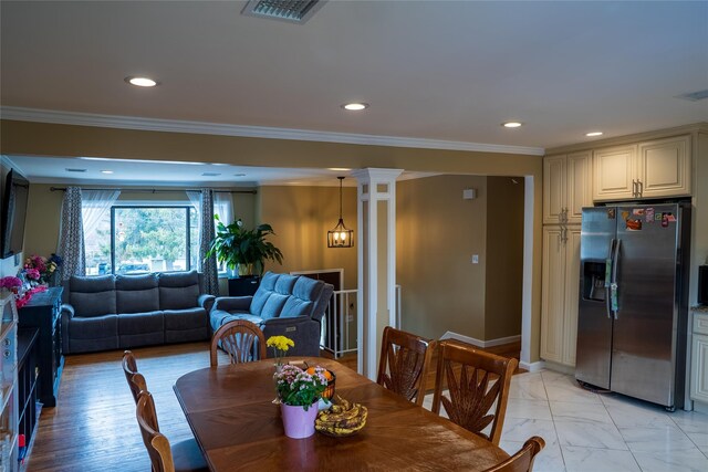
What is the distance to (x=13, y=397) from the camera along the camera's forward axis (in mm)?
2645

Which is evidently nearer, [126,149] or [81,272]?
[126,149]

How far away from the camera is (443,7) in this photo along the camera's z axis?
5.57 feet

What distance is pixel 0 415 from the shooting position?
222cm

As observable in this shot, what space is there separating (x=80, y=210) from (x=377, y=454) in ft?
22.9

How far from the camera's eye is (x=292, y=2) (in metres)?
1.68

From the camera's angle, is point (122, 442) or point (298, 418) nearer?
point (298, 418)

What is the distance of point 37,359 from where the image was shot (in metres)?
4.28

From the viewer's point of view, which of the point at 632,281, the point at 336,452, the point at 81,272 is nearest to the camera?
the point at 336,452

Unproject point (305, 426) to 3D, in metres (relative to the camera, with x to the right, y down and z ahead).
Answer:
(-0.18, 0.73, 1.89)

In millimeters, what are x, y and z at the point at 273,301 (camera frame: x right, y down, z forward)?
(-1020, 830, 6293)

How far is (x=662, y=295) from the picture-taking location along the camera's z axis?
3990 millimetres

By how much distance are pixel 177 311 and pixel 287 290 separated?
1.88 metres

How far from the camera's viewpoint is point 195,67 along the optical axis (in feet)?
7.73

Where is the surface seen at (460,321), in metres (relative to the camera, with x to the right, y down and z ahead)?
(1.47, 1.17, 6.79)

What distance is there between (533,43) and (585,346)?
3.42 meters

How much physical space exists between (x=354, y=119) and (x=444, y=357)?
1.88 meters

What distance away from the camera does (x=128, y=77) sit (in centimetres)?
250

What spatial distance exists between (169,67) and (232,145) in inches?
56.4

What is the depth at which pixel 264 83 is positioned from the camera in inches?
103

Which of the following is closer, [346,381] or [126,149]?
[346,381]

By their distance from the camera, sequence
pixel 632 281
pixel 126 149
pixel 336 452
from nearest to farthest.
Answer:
pixel 336 452
pixel 126 149
pixel 632 281

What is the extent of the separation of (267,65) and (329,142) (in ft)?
5.99
